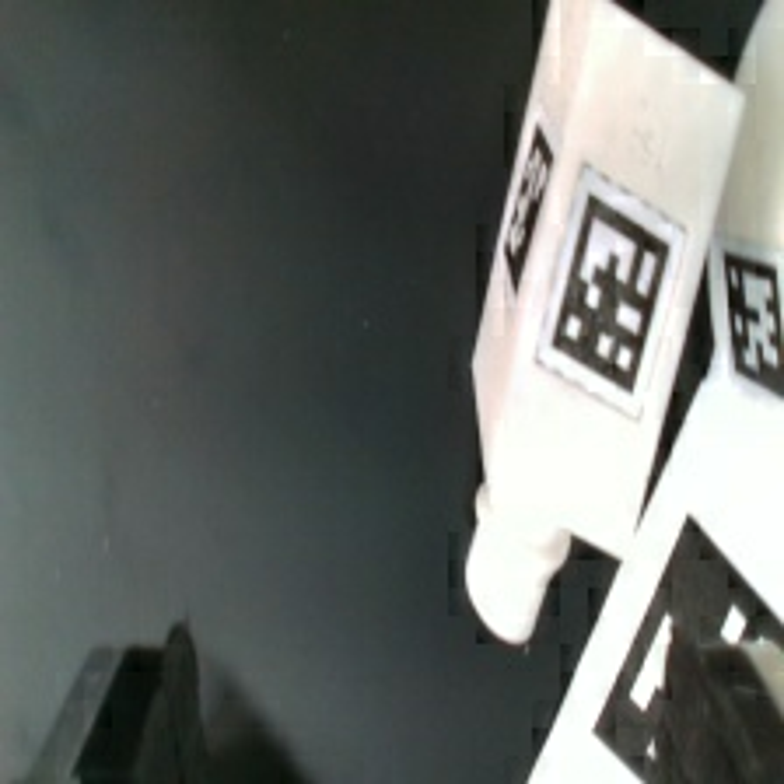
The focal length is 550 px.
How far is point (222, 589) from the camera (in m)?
0.16
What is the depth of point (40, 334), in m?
0.15
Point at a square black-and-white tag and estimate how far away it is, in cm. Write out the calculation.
Location: (617, 260)
Opposite edges: (556, 278), (661, 305)
Size in the image = sqrt((661 - 556)**2 + (305 - 278)**2) = 108 px
Real size ~ 2.4 cm
Depth = focal length * real size / size in the image = 550 * 2.4 / 108 = 12.2 cm
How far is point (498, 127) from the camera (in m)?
0.15
